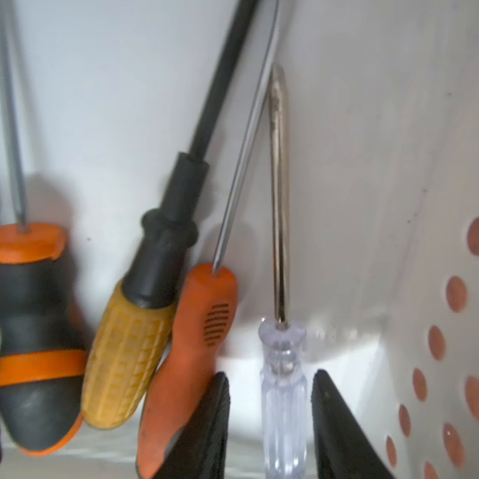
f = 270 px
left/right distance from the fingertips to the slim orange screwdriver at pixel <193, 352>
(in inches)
1.0 in left

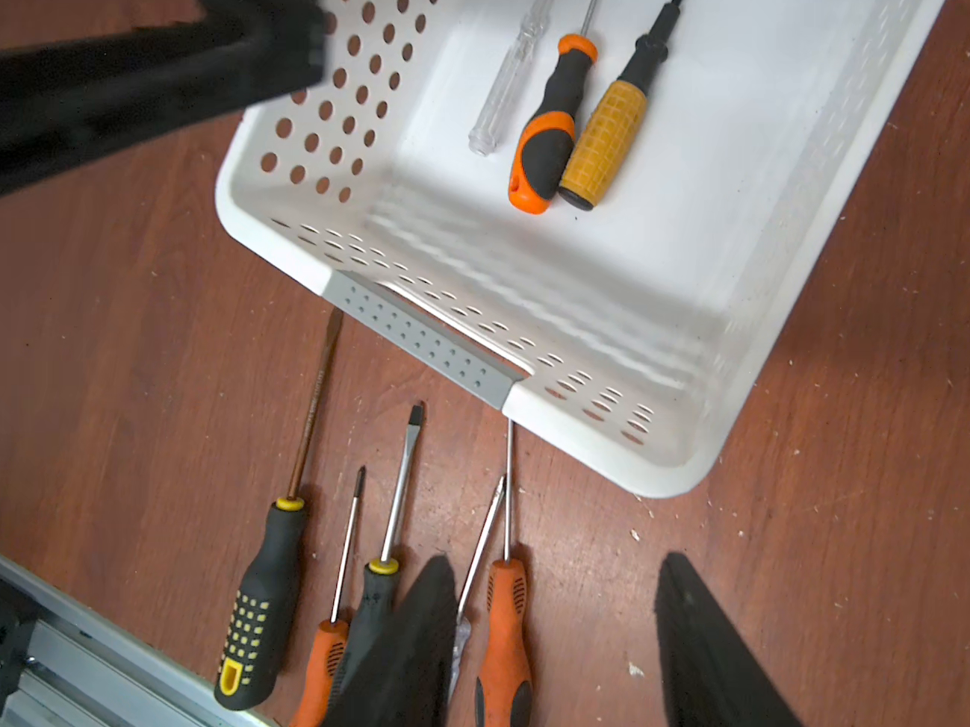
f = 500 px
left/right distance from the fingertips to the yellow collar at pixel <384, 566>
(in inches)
3.3 in left

